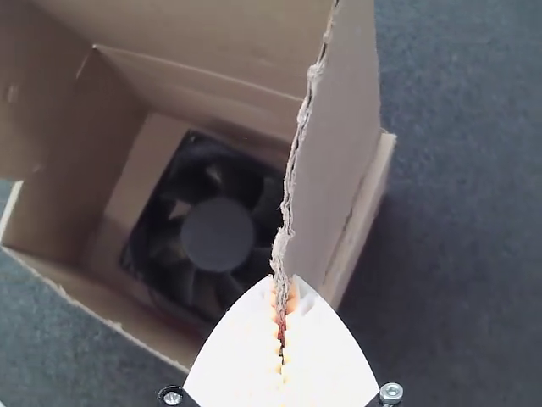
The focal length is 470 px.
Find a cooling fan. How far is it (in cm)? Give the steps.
Location: (216, 238)
Endpoints: (169, 311), (251, 157)
Span in the image = sqrt((251 - 169)**2 + (311 - 157)**2) = 174 px
Actual span ~ 9.8 cm
Distance from the camera = focal length * actual span / span in the image = 470 * 9.8 / 174 = 26.5 cm
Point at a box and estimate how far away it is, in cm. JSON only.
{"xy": [51, 127], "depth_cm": 22.7}
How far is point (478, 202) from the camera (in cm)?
26.4
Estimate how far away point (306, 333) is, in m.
0.12
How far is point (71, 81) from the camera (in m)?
0.23
